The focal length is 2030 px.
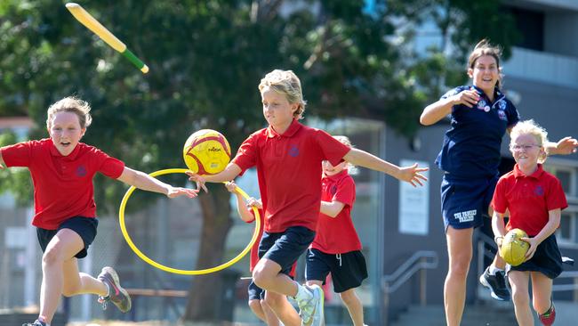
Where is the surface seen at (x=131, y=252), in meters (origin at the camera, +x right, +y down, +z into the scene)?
(-3.28, 1.86, 42.09)

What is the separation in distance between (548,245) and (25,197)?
21.8m

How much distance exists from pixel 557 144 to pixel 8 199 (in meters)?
29.2

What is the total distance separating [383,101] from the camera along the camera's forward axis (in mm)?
39406

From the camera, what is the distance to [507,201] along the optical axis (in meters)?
17.1

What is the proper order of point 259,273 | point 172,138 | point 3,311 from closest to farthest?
1. point 259,273
2. point 172,138
3. point 3,311

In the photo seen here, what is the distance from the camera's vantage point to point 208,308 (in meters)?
38.5

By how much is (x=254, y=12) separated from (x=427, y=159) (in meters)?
9.01

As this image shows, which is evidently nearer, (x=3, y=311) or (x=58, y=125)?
(x=58, y=125)

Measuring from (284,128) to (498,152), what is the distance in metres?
2.17

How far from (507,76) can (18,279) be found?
11.6 meters

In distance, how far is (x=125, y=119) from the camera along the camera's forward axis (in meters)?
35.3

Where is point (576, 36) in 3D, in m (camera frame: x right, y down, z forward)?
(6.91, -3.04, 48.69)

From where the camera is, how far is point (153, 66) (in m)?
35.0

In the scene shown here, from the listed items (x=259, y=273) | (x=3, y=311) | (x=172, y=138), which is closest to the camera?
(x=259, y=273)

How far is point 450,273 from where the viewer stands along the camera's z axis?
664 inches

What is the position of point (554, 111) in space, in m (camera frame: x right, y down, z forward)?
(6.05, -1.17, 46.22)

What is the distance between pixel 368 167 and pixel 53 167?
2.98 m

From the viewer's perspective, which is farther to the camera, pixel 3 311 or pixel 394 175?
pixel 3 311

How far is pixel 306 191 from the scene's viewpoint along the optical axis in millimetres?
15867

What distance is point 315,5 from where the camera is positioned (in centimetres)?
4094

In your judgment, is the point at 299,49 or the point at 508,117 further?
the point at 299,49

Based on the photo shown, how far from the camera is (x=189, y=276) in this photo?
40781 mm
